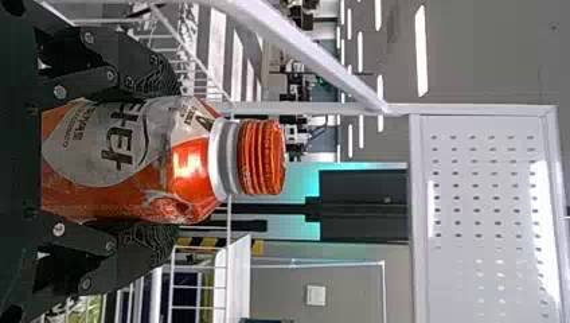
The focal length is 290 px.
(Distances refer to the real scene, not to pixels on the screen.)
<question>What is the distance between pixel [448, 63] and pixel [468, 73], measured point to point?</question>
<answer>Approx. 0.45 meters.</answer>
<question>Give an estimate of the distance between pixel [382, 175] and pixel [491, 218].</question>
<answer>Approx. 0.98 meters.</answer>
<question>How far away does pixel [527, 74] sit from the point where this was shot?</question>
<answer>Approx. 2.08 meters.</answer>
